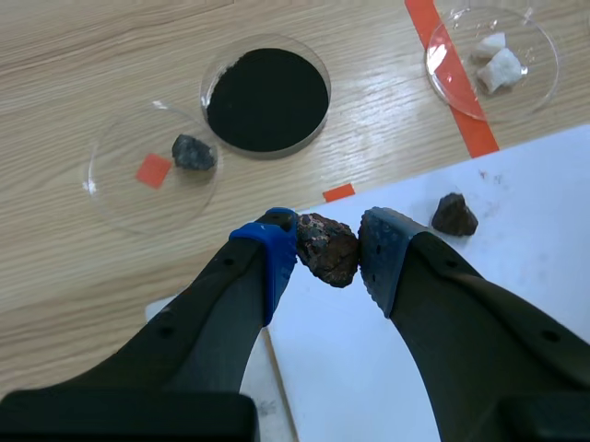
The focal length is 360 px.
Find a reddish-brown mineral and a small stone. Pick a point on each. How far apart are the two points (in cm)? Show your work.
Reddish-brown mineral: at (327, 250), depth ≈ 14.3 cm
Small stone: at (192, 153), depth ≈ 23.1 cm
Gap in the image plane ≈ 9.7 cm
Depth gap = 23.1 - 14.3 = 8.8 cm
Straight-line distance = sqrt(gap in the image plane^2 + depth gap^2) = sqrt(9.7^2 + 8.8^2) = 13.1 cm
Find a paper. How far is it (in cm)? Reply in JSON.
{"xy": [544, 249], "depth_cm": 22.6}
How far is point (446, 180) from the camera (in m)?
0.238
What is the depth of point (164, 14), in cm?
28.0
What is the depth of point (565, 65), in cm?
25.3
